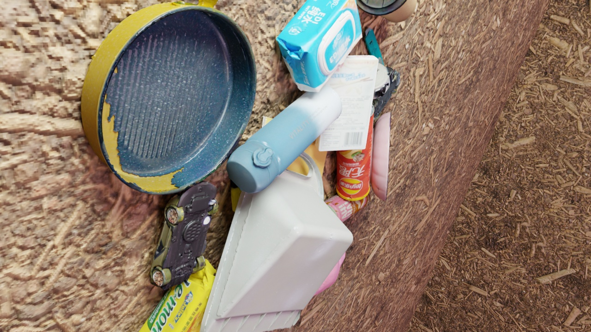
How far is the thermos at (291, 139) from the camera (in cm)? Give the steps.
Edge pixels: (235, 184), (333, 90)
Physical span parallel to the image plane ~ 18.8 cm
Span in pixels = sqrt((333 - 235)**2 + (184 - 90)**2) = 136 px
Focal length ~ 420 px
Depth = focal length * physical span / span in pixels = 420 * 18.8 / 136 = 58.1 cm
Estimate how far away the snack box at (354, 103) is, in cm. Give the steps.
Edge pixels: (356, 55), (340, 150)
Physical span parallel to the image plane ~ 15.7 cm
Span in pixels = sqrt((356 - 340)**2 + (150 - 55)**2) = 96 px
Depth = focal length * physical span / span in pixels = 420 * 15.7 / 96 = 68.7 cm
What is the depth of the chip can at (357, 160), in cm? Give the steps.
Edge pixels: (372, 106), (367, 195)
Physical span parallel to the image plane ~ 17.4 cm
Span in pixels = sqrt((372 - 367)**2 + (195 - 106)**2) = 89 px
Depth = focal length * physical span / span in pixels = 420 * 17.4 / 89 = 82.1 cm
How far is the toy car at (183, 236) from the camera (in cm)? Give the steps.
Edge pixels: (197, 183), (173, 286)
Physical span parallel to the image plane ~ 13.4 cm
Span in pixels = sqrt((197 - 173)**2 + (286 - 183)**2) = 106 px
Depth = focal length * physical span / span in pixels = 420 * 13.4 / 106 = 53.1 cm
